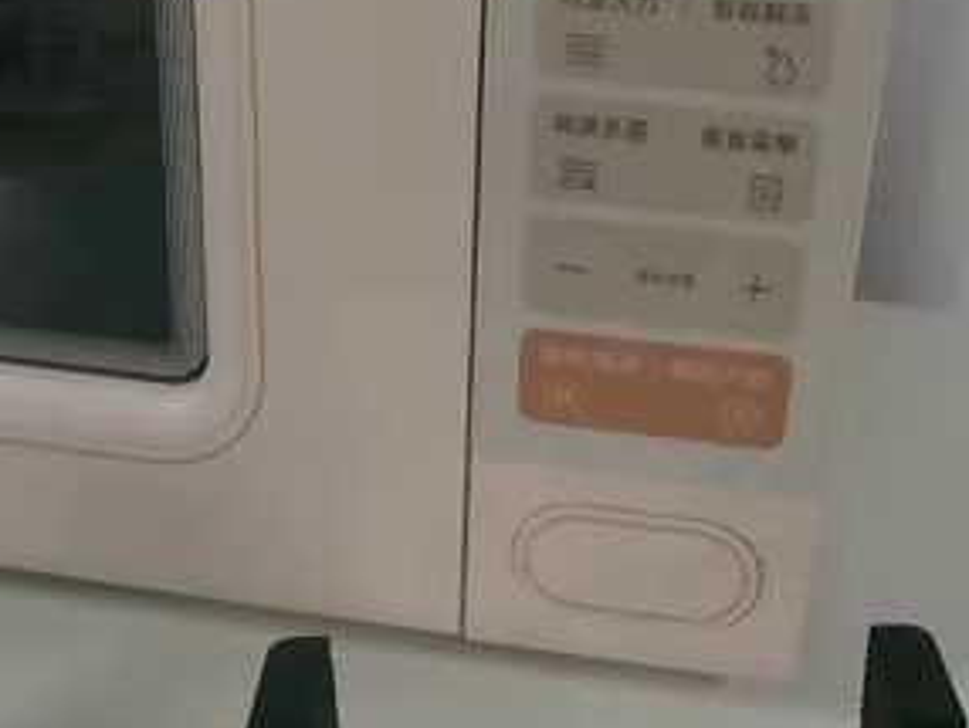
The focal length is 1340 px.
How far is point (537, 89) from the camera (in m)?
0.269
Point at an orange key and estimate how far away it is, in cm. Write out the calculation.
Pixel: (658, 391)
Opposite edges: (523, 374), (786, 403)
Size in pixels = √((786 − 523)² + (403 − 374)²) = 265 px
Physical size ≈ 5.6 cm
Depth = focal length × physical size ÷ size in pixels = 1340 × 5.6 ÷ 265 = 28.3 cm
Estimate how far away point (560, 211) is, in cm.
27.7
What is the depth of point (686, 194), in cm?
27.0
